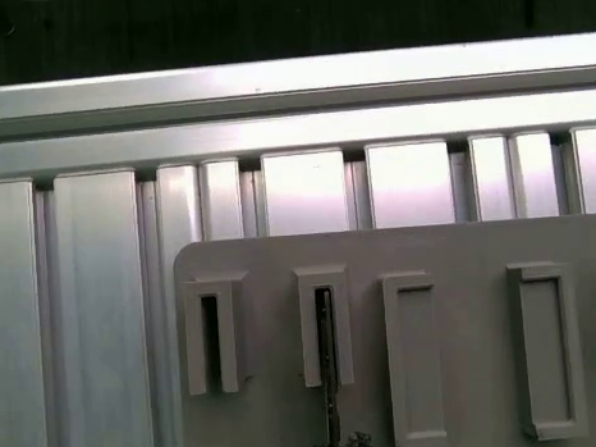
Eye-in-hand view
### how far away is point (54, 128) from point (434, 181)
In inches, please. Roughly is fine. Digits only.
6

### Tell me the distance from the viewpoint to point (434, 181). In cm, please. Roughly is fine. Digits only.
19

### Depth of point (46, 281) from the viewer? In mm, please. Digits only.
187

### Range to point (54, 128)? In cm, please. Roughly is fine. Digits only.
19

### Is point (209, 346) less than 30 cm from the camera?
yes

